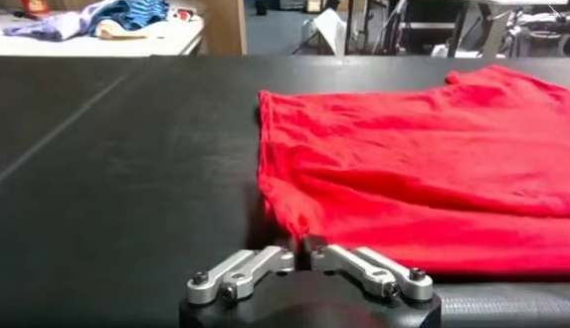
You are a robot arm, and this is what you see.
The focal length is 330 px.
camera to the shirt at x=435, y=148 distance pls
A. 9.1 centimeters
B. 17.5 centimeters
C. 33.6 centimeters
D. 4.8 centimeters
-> C
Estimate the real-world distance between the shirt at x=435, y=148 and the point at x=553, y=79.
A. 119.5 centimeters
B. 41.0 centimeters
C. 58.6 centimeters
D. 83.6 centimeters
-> B
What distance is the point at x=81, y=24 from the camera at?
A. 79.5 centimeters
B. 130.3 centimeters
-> A
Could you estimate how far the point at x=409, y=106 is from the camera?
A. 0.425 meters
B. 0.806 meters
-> A
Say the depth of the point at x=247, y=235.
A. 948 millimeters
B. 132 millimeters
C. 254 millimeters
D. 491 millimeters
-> C
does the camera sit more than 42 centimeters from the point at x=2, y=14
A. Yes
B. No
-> A
